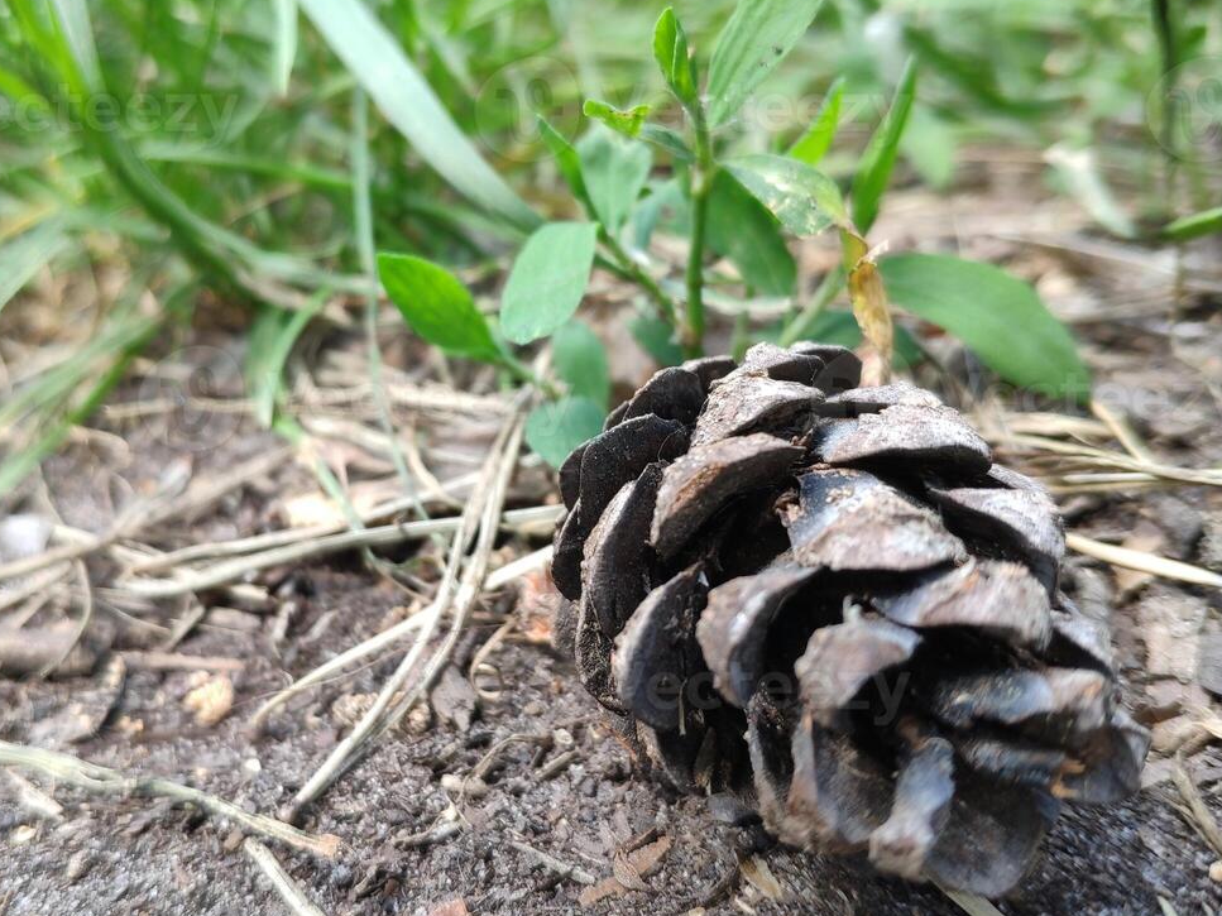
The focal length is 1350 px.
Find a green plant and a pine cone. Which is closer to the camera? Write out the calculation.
Green plant: pixel (733, 217), depth ≈ 13.4 cm
Pine cone: pixel (838, 617), depth ≈ 9.8 cm
Depths: 9.8 < 13.4
Closer to the camera: pine cone
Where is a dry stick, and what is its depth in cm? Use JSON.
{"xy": [331, 546], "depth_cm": 13.9}
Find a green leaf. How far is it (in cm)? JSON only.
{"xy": [396, 84], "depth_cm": 15.1}
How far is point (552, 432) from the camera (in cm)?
12.7
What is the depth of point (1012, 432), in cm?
13.7
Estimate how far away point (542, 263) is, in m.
0.122
